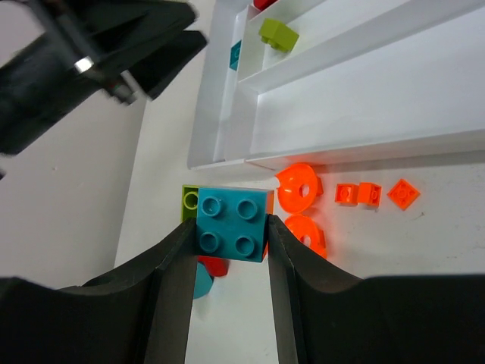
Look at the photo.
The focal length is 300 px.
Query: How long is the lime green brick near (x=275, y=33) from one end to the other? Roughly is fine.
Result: 4 cm
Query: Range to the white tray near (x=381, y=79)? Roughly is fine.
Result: 24 cm
